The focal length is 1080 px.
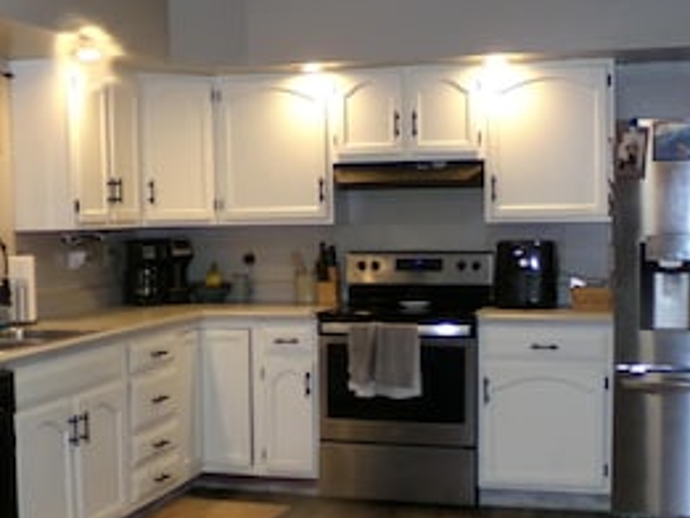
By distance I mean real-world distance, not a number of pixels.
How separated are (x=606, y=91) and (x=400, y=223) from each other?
4.05ft

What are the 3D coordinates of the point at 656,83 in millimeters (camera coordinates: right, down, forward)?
(1504, -841, 5281)

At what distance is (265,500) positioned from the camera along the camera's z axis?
510 centimetres

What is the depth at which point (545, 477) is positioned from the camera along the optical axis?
484cm

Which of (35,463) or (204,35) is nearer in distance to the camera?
(35,463)

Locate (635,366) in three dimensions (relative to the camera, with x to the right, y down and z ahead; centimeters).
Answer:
(125, 47, 464)

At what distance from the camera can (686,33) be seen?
469 centimetres

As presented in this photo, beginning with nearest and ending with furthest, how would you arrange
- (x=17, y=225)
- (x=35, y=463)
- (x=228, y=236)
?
(x=35, y=463) < (x=17, y=225) < (x=228, y=236)

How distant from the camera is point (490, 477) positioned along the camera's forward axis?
4.90m

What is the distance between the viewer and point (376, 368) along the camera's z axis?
16.3ft

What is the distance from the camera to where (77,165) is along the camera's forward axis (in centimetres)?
476

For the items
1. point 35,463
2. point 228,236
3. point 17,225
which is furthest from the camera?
point 228,236

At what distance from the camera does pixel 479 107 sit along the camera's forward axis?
5065 mm

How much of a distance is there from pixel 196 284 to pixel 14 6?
230cm

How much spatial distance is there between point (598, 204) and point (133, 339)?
218 cm

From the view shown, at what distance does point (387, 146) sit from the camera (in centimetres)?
519

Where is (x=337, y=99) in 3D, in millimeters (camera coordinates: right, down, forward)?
(-39, -765, 5254)

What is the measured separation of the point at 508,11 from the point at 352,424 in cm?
200

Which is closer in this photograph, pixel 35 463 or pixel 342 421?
pixel 35 463

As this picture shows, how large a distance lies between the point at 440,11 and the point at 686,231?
1.46 meters

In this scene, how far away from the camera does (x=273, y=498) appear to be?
5.14 meters

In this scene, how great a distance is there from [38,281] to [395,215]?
1.81 m

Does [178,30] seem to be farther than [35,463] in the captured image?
Yes
